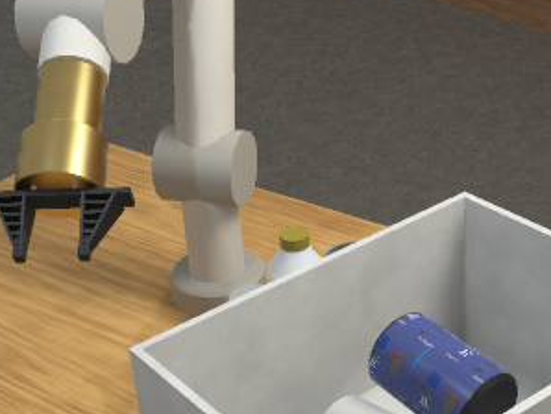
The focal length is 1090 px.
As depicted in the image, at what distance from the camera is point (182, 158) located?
1134mm

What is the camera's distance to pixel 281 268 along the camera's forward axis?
3.587ft

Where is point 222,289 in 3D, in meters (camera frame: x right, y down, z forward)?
(-0.058, 0.090, 1.190)

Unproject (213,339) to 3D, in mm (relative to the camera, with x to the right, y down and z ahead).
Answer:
(-52, 111, 911)

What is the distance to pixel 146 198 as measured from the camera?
1469 millimetres

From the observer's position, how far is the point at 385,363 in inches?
36.29

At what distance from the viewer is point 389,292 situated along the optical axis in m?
1.033

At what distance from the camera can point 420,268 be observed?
104.9 cm

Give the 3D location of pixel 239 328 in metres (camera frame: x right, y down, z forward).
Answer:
(-0.031, 0.103, 0.926)

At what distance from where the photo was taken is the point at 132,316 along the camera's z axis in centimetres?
121.7

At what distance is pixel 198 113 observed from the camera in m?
1.122

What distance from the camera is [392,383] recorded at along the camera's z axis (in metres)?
0.919
